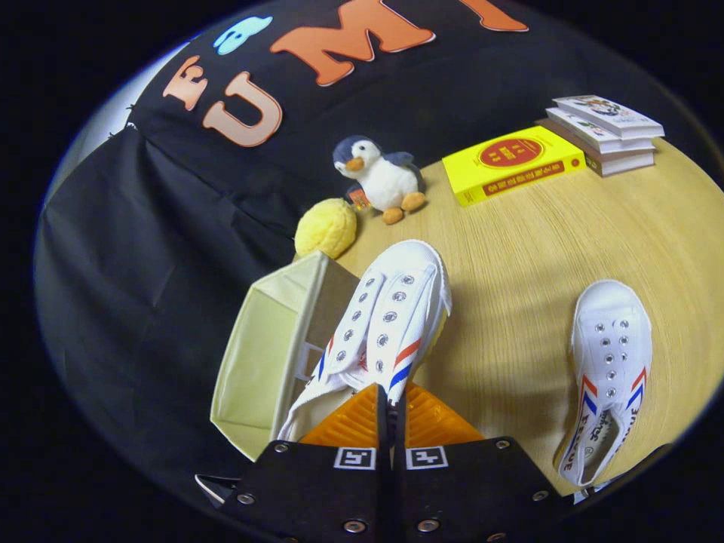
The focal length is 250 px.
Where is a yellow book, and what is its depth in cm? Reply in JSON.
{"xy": [510, 162], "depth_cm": 35.3}
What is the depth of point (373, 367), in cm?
13.4
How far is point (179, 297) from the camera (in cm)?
63.6
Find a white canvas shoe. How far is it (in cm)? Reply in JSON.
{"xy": [390, 317], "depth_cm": 14.6}
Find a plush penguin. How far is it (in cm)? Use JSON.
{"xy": [378, 177], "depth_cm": 45.8}
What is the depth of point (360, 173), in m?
0.456
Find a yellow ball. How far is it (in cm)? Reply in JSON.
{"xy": [326, 226], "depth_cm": 50.7}
